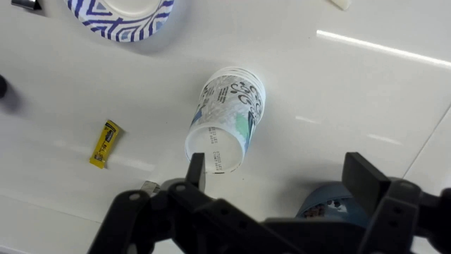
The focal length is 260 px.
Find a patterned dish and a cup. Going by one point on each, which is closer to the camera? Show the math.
Patterned dish: pixel (119, 27), depth ~ 33.1 cm
Cup: pixel (230, 107), depth ~ 27.1 cm
Compare the depths: 27.1 < 33.1
Answer: cup
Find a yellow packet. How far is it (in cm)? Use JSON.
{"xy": [110, 131], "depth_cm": 44.0}
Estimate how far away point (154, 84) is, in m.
0.390
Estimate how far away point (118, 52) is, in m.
0.374
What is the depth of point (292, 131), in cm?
39.2
